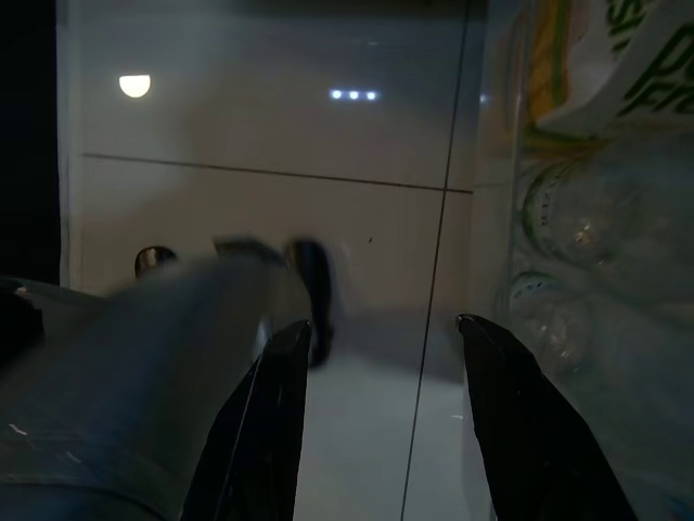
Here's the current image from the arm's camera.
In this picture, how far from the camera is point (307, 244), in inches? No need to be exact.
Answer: Maybe 25 inches.
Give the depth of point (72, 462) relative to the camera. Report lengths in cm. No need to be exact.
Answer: It's 10 centimetres away.
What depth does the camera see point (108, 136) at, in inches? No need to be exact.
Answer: About 25 inches from the camera.
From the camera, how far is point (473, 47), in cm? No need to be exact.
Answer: It's 57 centimetres away.
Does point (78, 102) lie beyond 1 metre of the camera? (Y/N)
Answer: N
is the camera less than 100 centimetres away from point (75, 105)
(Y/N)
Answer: Y
